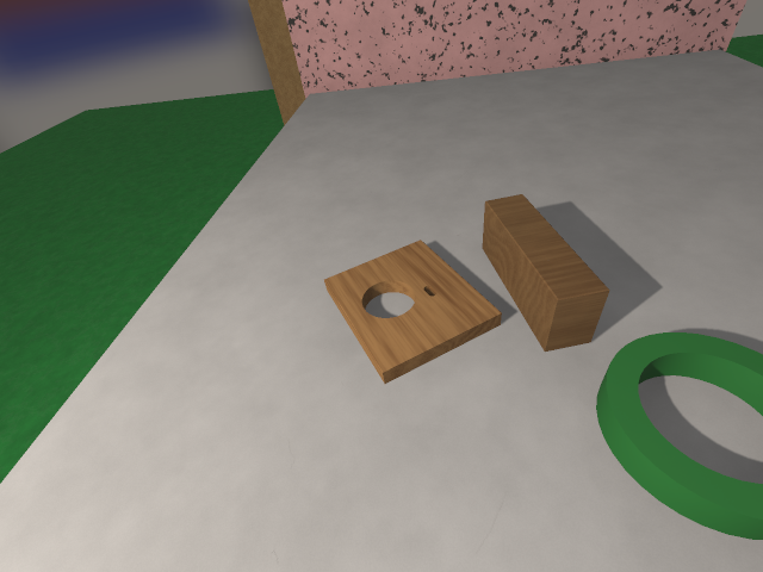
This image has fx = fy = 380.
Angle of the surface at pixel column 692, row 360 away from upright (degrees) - 0 degrees
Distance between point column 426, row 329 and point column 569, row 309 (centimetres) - 9.7 cm
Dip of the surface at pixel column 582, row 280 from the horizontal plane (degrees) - 0 degrees
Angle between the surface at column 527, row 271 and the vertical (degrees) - 1 degree
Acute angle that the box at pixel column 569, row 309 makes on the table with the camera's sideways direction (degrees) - 81 degrees
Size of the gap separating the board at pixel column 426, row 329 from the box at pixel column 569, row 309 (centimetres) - 2.0 cm
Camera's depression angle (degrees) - 42 degrees
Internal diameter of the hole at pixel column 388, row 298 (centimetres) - 4.4 cm
